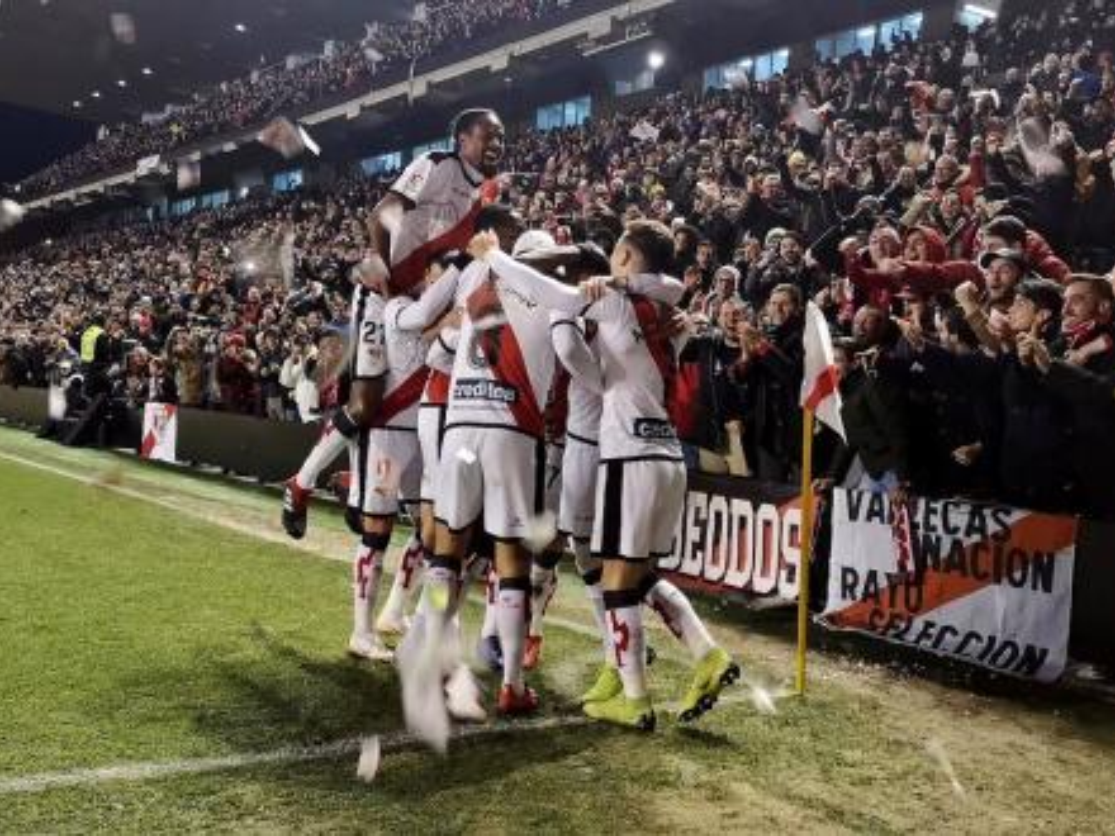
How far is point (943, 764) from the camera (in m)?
5.125
